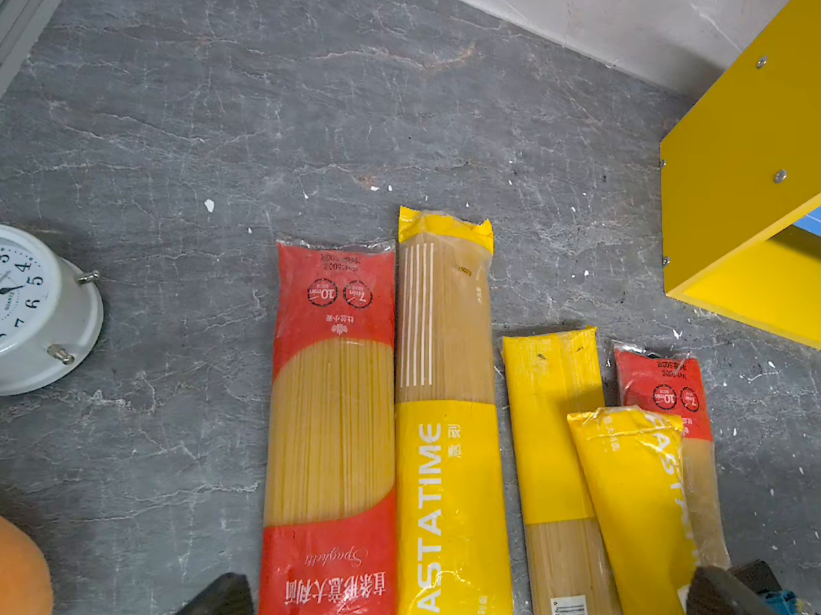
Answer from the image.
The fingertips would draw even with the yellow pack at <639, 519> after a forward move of 0.174 m.
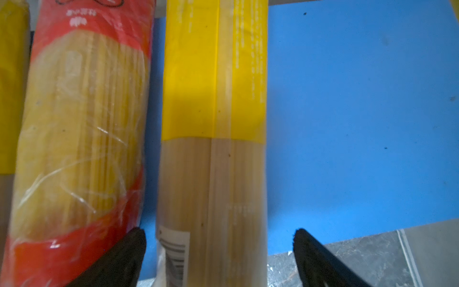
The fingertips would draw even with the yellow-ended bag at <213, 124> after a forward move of 0.037 m.
